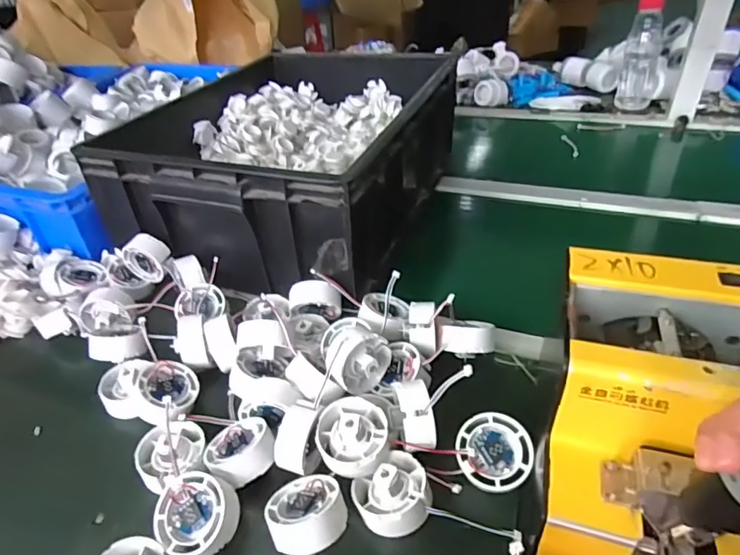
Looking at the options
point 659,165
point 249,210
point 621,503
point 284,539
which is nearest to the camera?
point 621,503

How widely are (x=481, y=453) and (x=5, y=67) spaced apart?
104.1 centimetres

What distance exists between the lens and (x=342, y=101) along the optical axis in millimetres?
847

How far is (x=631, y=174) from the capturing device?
109.9 cm

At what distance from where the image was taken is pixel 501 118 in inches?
42.42

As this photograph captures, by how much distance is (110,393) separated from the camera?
18.10 inches

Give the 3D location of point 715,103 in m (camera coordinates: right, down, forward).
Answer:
(0.675, -0.340, 1.014)

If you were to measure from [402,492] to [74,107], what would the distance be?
3.036 feet

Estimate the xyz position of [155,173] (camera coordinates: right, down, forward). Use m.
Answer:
(-0.226, -0.110, 0.512)

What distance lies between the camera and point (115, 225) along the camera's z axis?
0.592 m

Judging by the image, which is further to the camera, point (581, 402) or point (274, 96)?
point (274, 96)

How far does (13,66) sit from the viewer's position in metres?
0.890

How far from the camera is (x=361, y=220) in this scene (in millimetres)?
508

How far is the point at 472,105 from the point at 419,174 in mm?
448

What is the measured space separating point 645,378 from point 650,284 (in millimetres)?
89

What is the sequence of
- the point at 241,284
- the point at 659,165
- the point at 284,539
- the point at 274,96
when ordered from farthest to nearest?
the point at 659,165
the point at 274,96
the point at 241,284
the point at 284,539

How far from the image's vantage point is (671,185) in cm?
99.9

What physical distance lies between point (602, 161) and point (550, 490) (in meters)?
0.970

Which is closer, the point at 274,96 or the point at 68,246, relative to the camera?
the point at 68,246

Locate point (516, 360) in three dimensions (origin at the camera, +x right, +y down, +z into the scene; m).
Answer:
(0.139, 0.079, 0.486)

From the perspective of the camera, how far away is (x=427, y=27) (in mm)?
2446

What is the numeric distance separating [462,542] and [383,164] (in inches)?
14.24

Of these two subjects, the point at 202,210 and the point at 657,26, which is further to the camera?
the point at 657,26
